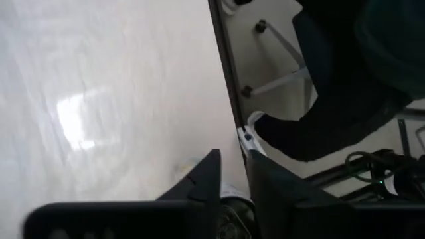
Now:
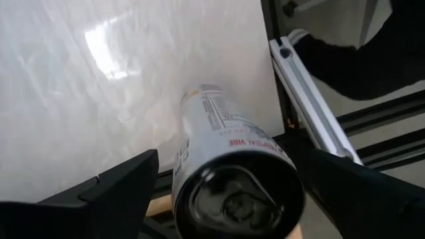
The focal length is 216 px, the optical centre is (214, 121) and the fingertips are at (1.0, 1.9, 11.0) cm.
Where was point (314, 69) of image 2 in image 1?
[270, 140]
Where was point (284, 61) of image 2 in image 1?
[248, 142]
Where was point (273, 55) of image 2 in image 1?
[240, 138]
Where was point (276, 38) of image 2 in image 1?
[242, 126]
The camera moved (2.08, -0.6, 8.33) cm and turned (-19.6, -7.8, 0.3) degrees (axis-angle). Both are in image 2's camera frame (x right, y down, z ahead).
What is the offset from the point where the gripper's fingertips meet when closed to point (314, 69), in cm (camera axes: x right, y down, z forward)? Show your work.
Same point in image 1: (270, 140)
Lens distortion: too large to triangulate
Depth: about 25.9 cm
Right of the camera = (x - centre x) * depth / focal length = (314 - 214) * 25.9 / 216 = 12.0 cm
Down from the camera = (y - centre y) * depth / focal length = (69 - 121) * 25.9 / 216 = -6.2 cm
Offset = (right, down, depth) - fingertips = (12.0, -6.2, 25.9) - (1.0, 1.9, 11.0) = (11.0, -8.1, 14.9) cm
If I closed now, would that point be between the fingertips? no
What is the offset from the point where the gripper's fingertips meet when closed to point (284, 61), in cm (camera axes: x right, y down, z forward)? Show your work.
Same point in image 1: (248, 142)
Lens distortion: small, but the parallax is too slight for a reliable depth
Depth: about 22.5 cm
Right of the camera = (x - centre x) * depth / focal length = (284 - 214) * 22.5 / 216 = 7.3 cm
Down from the camera = (y - centre y) * depth / focal length = (61 - 121) * 22.5 / 216 = -6.2 cm
Offset = (right, down, depth) - fingertips = (7.3, -6.2, 22.5) - (1.0, 1.9, 11.0) = (6.3, -8.1, 11.5) cm
If I closed now, would that point be between the fingertips? no
